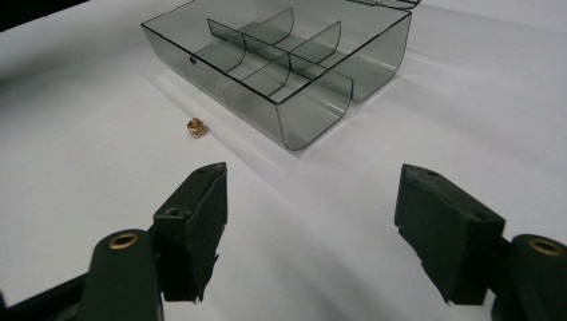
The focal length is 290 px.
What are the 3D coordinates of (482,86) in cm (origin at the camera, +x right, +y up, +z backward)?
(13.9, 5.2, -20.1)

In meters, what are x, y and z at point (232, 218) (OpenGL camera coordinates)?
(-0.028, -0.032, -0.160)

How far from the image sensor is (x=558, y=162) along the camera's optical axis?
0.502 feet

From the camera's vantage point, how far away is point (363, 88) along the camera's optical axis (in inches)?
7.82

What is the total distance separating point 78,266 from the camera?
15.6 centimetres

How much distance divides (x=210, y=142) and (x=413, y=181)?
0.149 metres

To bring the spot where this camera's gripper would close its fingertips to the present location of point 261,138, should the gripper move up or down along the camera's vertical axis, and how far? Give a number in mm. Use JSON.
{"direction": "up", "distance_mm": 22}

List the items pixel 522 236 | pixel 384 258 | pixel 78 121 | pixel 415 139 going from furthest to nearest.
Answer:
1. pixel 78 121
2. pixel 415 139
3. pixel 384 258
4. pixel 522 236

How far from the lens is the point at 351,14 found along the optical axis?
0.228m

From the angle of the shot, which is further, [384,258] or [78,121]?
[78,121]

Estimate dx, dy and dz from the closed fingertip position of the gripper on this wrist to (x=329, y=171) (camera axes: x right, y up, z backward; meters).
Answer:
(0.019, 0.000, -0.059)

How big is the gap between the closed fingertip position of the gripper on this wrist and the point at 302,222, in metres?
0.047

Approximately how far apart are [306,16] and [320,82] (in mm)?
138

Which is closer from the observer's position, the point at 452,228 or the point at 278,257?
the point at 452,228

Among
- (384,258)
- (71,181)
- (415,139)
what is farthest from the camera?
(71,181)

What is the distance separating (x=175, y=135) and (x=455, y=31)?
0.827 ft

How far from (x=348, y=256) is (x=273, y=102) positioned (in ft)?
0.277

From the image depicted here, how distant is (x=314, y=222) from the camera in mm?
151

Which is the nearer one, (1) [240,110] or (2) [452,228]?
(2) [452,228]

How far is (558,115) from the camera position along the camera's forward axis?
17.4 cm

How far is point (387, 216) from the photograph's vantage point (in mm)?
147

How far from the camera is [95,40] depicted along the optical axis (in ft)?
1.184

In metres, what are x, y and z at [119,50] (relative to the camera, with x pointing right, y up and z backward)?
(-0.188, 0.127, -0.332)

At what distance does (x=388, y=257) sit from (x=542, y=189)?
0.287 feet

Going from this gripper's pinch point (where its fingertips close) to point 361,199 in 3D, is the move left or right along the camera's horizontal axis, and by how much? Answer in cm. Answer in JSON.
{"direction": "right", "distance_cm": 3.3}

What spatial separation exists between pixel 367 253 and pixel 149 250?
104 mm

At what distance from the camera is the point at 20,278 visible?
157mm
